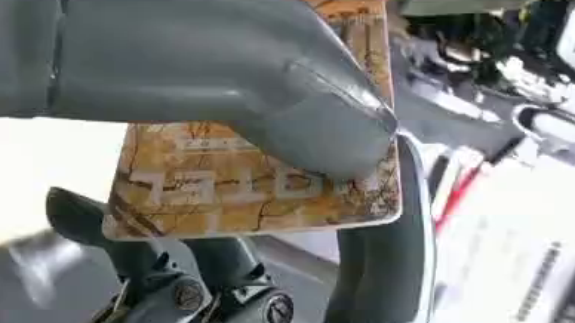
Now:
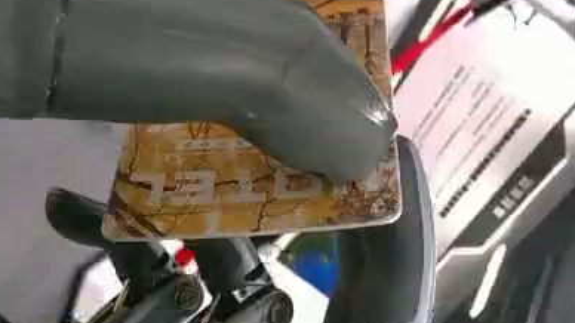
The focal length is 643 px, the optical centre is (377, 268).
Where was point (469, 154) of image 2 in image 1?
[511, 297]
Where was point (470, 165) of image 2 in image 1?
[514, 306]
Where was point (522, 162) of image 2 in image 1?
[565, 291]
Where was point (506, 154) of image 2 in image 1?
[548, 289]
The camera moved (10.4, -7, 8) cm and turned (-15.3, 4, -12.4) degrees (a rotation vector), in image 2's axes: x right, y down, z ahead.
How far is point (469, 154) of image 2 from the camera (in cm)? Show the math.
In image 1: (511, 297)
Lens distortion: small
With the camera's turn undone = (511, 297) rotated by (15.3, -4, 12.4) degrees = (476, 149)
Disparity in x = 476 - 469 = 7 px, too small to triangulate
Estimated depth ≈ 750.9 cm
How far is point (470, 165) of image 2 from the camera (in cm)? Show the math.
In image 1: (514, 306)
Lens distortion: small
With the camera's turn undone = (514, 306) rotated by (15.3, -4, 12.4) degrees = (477, 158)
Disparity in x = 477 - 470 = 7 px, too small to triangulate
Estimated depth ≈ 757.1 cm
